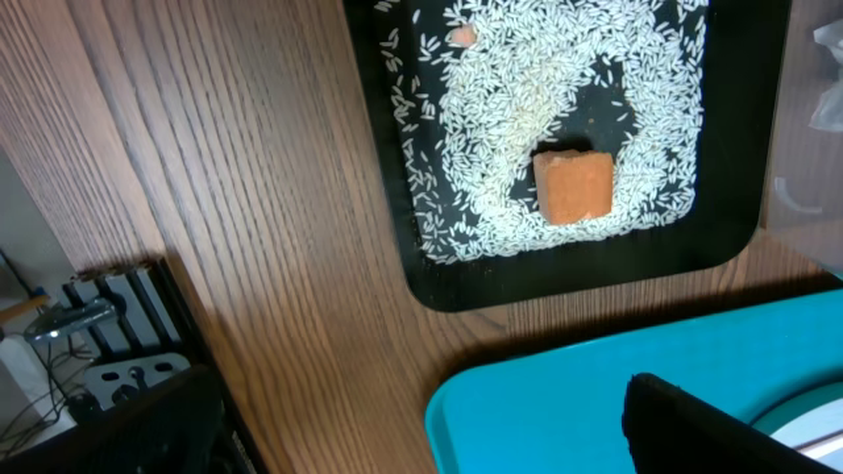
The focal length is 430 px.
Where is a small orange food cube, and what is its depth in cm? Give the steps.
Pixel: (574, 173)
Edges: (536, 189), (612, 184)
Size in pixels = sqrt((612 - 536)**2 + (189 - 184)**2) = 76 px
True size ~ 4.0 cm
Distance from the camera = focal length * true size / size in pixels = 430 * 4.0 / 76 = 22.6 cm
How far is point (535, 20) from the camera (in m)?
0.211
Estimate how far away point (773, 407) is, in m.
0.329
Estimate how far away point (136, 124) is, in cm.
22.9
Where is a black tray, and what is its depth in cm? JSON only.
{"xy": [689, 245], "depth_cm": 26.3}
